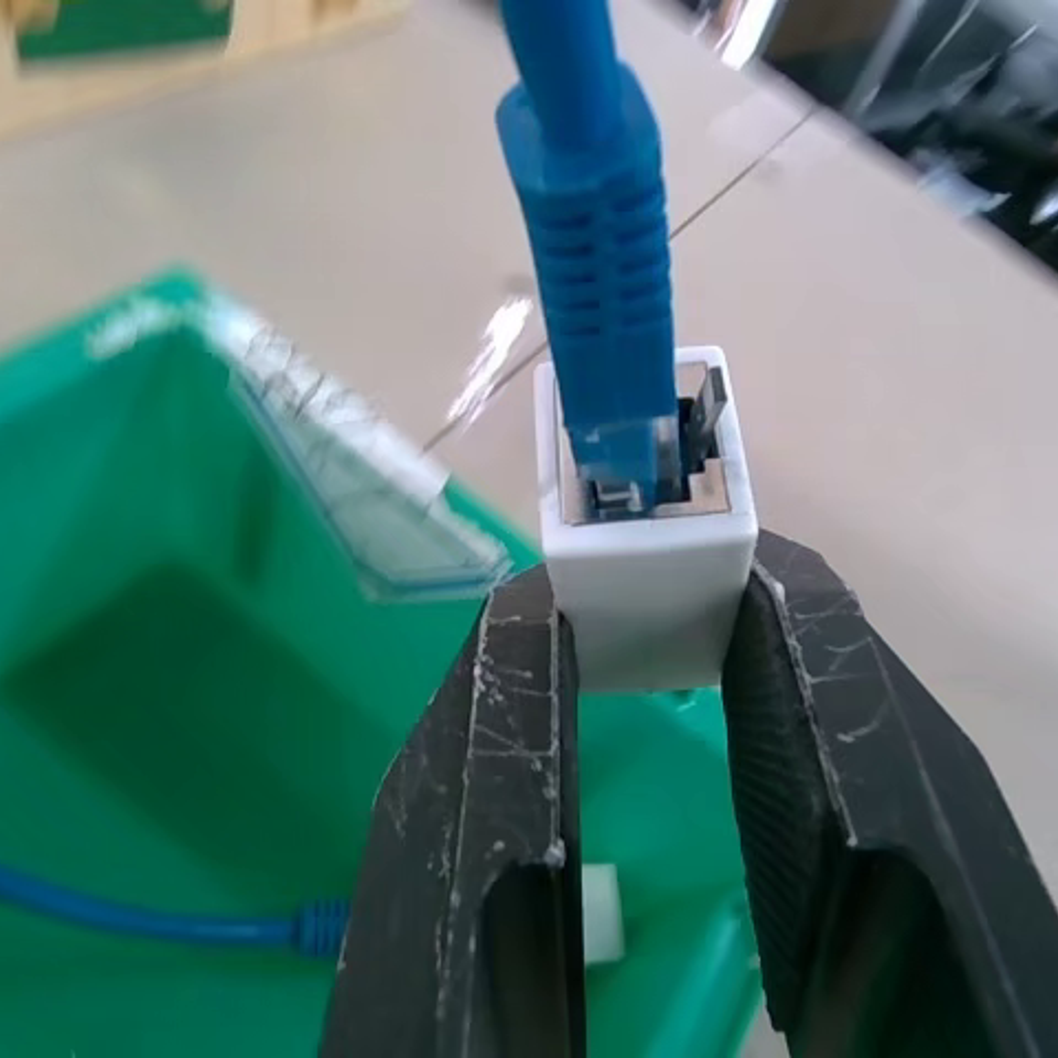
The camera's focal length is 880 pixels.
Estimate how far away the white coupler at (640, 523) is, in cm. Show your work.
Physical size ≈ 1.9 cm
Opposite edges: (540, 534), (755, 511)
Size in pixels = √((755 − 540)² + (534 − 511)²) = 216 px
Depth = focal length × physical size ÷ size in pixels = 880 × 1.9 ÷ 216 = 7.7 cm
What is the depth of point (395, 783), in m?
0.064
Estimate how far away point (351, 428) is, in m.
0.157
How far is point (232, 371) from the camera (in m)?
0.160
